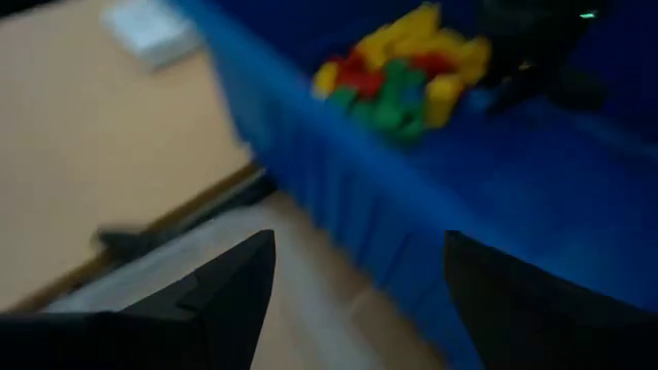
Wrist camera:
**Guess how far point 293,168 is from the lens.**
approx. 32.5 centimeters

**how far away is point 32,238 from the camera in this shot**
approx. 40.6 centimeters

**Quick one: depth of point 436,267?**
approx. 20.2 centimeters

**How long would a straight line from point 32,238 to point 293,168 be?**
approx. 35.1 centimeters

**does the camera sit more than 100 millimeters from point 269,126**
yes

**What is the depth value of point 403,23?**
approx. 53.2 centimeters

